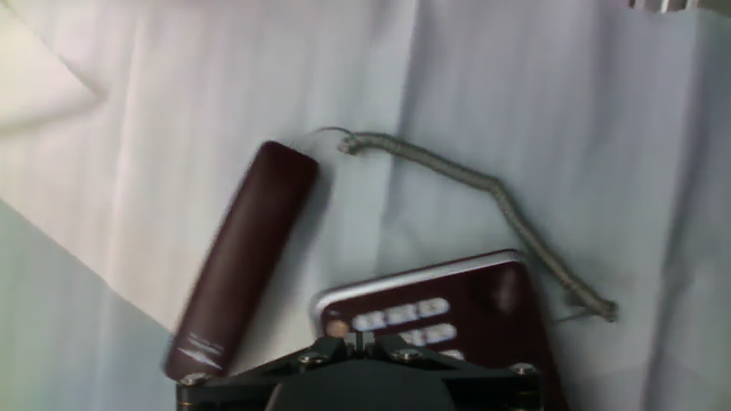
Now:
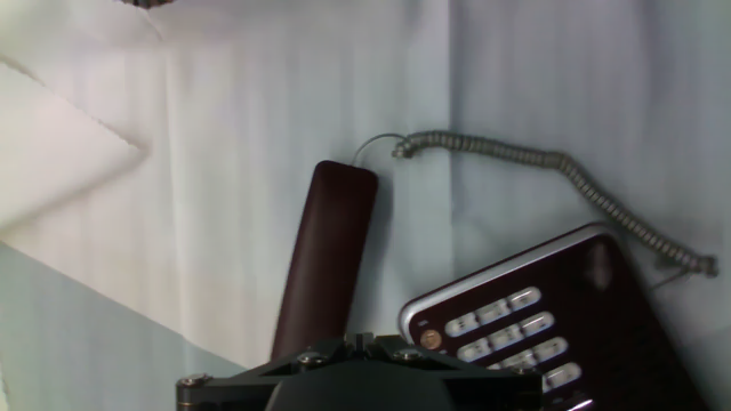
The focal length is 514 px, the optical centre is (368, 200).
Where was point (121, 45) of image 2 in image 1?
out of view
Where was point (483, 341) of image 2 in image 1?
hidden
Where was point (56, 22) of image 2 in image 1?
out of view
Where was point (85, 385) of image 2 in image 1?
out of view
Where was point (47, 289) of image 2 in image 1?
out of view
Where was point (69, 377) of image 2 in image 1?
out of view
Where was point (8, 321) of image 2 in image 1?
out of view
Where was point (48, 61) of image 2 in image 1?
out of view
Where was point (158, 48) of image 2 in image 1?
out of view
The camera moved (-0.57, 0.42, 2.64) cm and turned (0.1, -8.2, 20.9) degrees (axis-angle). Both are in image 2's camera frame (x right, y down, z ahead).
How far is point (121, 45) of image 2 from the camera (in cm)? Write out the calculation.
In image 1: out of view, so can't triangulate
Depth ≈ 38.7 cm
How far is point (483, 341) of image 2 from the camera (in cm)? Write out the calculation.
In image 1: hidden, so can't triangulate
Depth ≈ 32.3 cm
